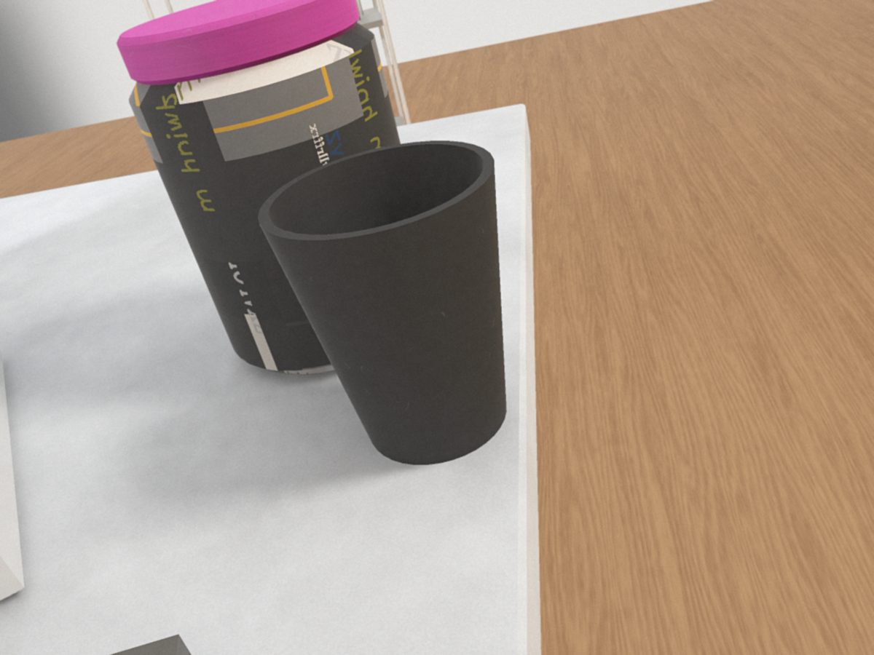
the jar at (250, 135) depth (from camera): 23.1 centimeters.
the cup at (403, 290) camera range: 18.7 centimeters.
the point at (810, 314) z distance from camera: 150.4 centimeters.
